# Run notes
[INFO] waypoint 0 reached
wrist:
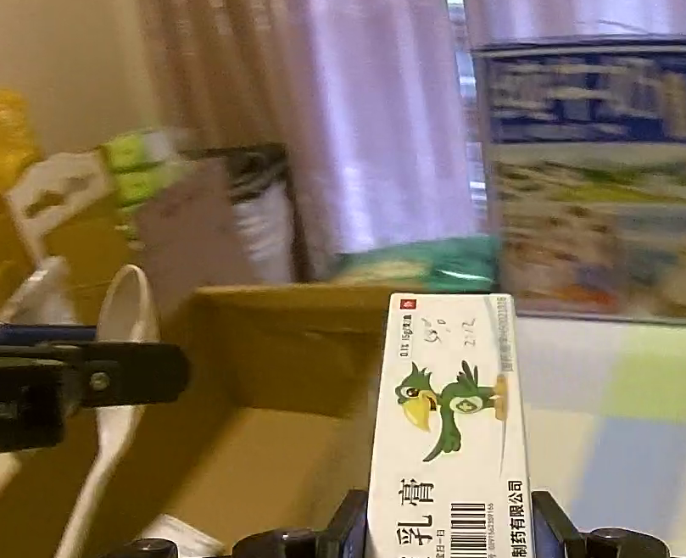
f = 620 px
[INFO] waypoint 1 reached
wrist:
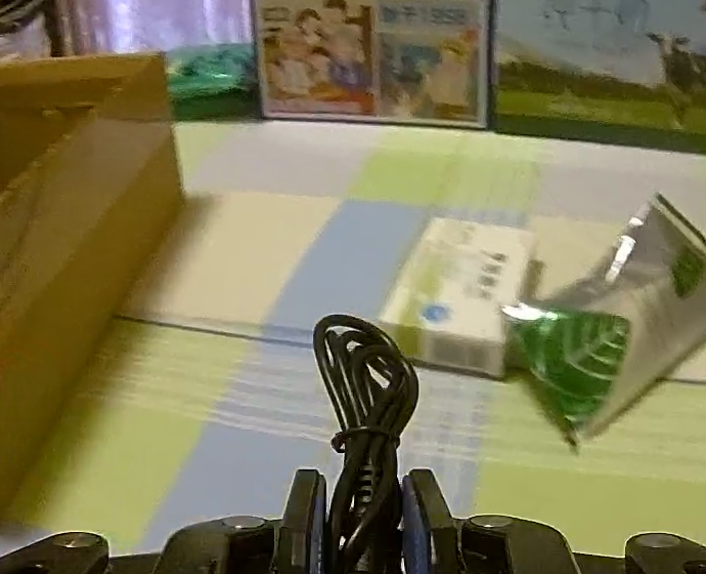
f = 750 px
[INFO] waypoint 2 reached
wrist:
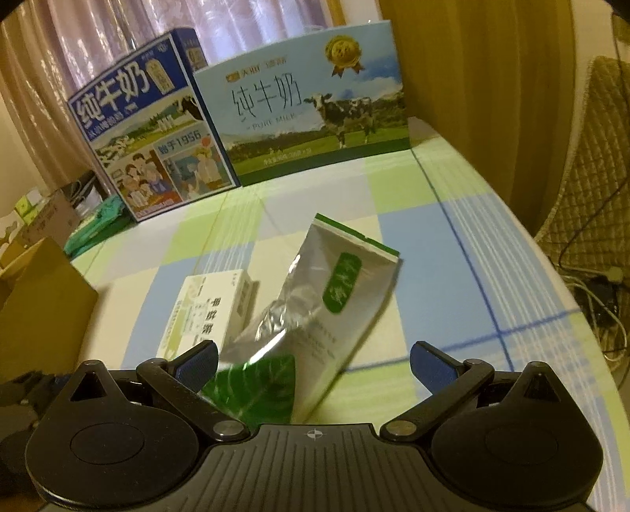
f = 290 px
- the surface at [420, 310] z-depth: 23 cm
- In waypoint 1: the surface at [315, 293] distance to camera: 50 cm
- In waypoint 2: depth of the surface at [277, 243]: 33 cm
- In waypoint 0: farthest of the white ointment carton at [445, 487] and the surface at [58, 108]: The surface at [58, 108]
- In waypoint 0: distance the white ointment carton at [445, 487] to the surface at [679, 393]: 43 cm
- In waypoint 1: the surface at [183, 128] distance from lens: 73 cm
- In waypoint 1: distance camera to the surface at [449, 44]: 65 cm
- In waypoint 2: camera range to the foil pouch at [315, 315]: 19 cm
